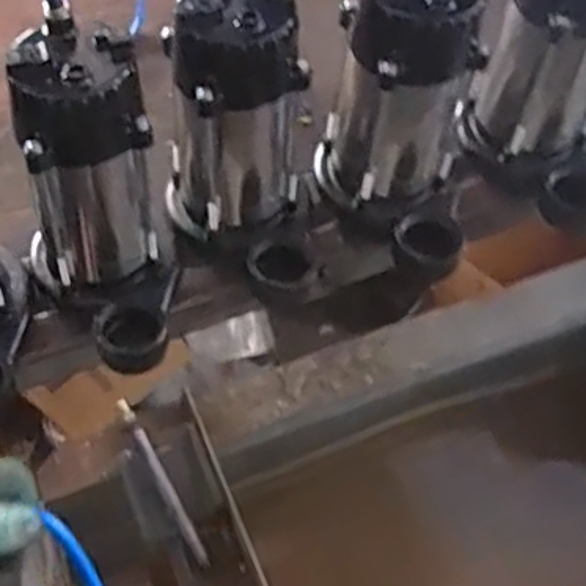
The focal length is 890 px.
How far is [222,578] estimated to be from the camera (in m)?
0.615

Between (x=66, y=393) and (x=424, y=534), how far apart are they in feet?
1.904

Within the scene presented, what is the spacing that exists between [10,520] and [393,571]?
17.42 inches

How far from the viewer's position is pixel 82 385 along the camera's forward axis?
1.218m

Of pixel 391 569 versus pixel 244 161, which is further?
pixel 391 569

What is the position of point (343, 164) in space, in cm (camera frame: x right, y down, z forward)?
(4.2, -10.9, 75.6)

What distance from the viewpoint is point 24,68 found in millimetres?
538

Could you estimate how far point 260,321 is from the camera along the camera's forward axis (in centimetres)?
147.7

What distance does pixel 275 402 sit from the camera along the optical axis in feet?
2.262

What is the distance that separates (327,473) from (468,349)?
17.8cm

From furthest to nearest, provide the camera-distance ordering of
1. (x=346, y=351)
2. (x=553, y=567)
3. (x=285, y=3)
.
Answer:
(x=553, y=567) > (x=346, y=351) > (x=285, y=3)

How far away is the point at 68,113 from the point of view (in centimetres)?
55.5

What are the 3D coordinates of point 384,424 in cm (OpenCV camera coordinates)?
(7.6, 11.1, 80.0)

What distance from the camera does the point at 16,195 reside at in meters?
0.784

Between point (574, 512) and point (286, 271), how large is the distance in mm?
334

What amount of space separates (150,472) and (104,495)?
12.0 cm

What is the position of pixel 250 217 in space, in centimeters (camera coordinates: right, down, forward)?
(-3.5, -6.2, 73.0)

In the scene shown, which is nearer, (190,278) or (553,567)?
(190,278)

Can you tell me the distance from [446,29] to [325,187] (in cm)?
21.0

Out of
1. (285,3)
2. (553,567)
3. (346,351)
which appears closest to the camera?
(285,3)

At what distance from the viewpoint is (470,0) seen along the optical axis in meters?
0.613

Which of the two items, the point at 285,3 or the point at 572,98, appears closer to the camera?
the point at 285,3

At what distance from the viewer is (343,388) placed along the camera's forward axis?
27.69 inches
